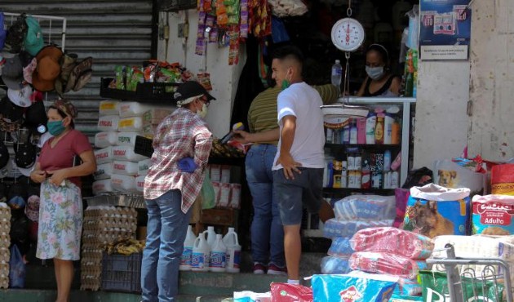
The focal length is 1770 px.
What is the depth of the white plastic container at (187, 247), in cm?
1573.1
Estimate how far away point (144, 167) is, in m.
17.09
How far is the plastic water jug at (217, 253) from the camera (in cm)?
1566.4
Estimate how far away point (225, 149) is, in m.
17.10
